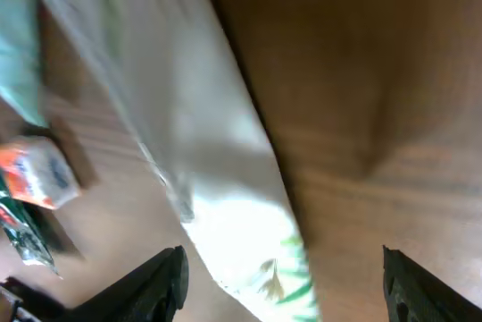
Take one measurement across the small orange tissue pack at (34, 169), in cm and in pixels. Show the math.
Physical span ≈ 6.0 cm
Endpoints: (19, 138), (54, 208)
Span in the image = √((54 - 19)² + (208 - 138)²) = 78 px
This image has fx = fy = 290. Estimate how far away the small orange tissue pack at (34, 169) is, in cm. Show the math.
Distance from the camera = focal length · physical span / span in the image = 290 · 6.0 / 78 = 22.3 cm
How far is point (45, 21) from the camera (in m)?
0.172
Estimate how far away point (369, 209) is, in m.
0.125
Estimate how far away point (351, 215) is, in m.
0.131
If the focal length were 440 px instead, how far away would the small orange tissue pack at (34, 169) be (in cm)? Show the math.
Distance from the camera = focal length · physical span / span in the image = 440 · 6.0 / 78 = 33.8 cm
